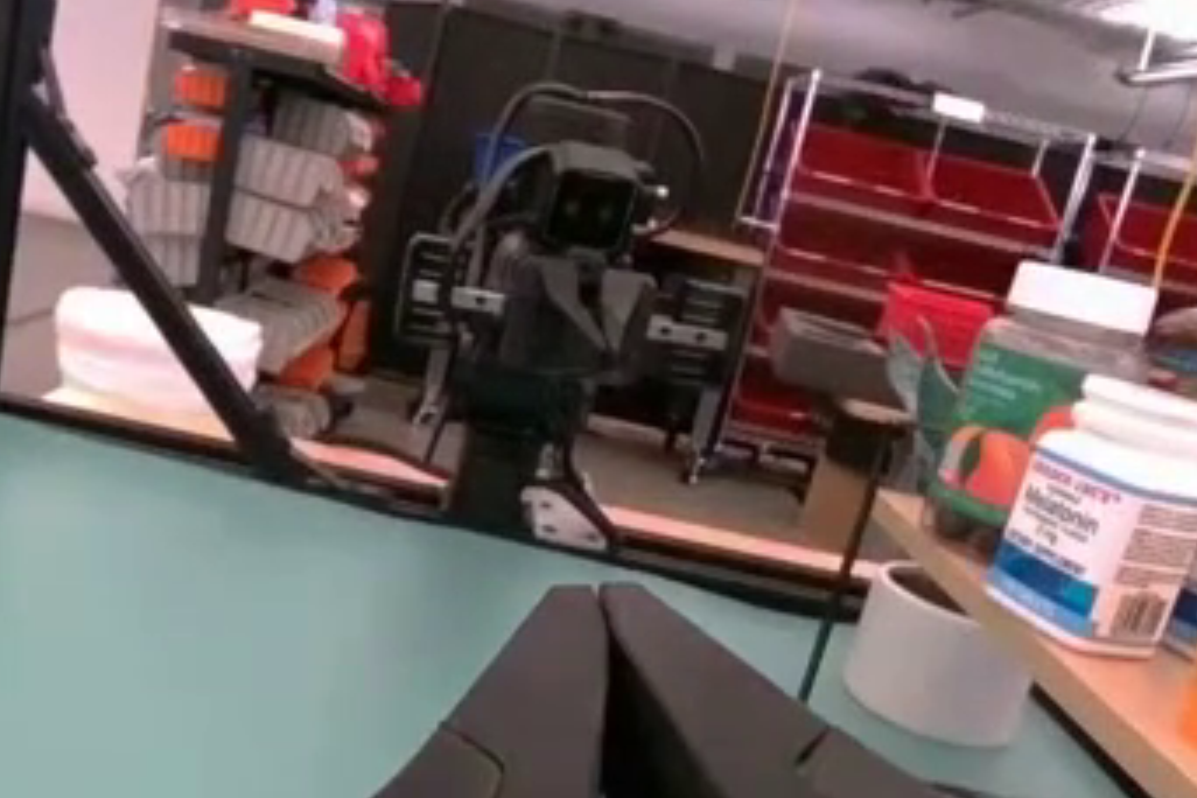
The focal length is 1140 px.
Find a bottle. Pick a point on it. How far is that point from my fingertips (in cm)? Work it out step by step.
Where the fingertips would meet: pixel (590, 625), depth ≈ 10.9 cm
Bottle: pixel (1118, 495), depth ≈ 34.8 cm
Ahead = object depth − fingertip depth = 34.8 − 10.9 = 23.9 cm
Right of the fingertips ≈ 18.7 cm
Down from the fingertips ≈ 0.1 cm
Total distance = √(ahead² + right² + down²) = √(23.9² + 18.7² + 0.1²) = 30.3 cm
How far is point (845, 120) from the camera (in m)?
4.530
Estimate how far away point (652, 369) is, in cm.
62.3
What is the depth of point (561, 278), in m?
0.571
